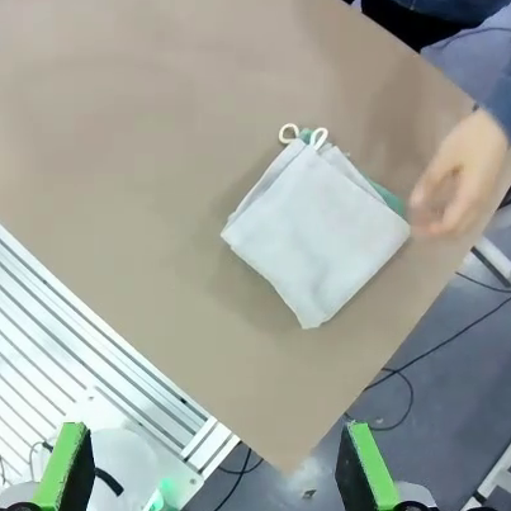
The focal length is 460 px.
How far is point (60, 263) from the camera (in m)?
0.594
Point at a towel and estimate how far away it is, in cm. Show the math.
Pixel: (312, 228)
Endpoints: (261, 179), (365, 283)
Apparent size = √((365 − 261)² + (283 − 179)²) = 147 px
Physical size ≈ 17.8 cm
Distance = focal length × physical size / apparent size = 460 × 17.8 / 147 = 55.7 cm
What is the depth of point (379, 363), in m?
0.567
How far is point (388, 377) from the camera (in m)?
1.450
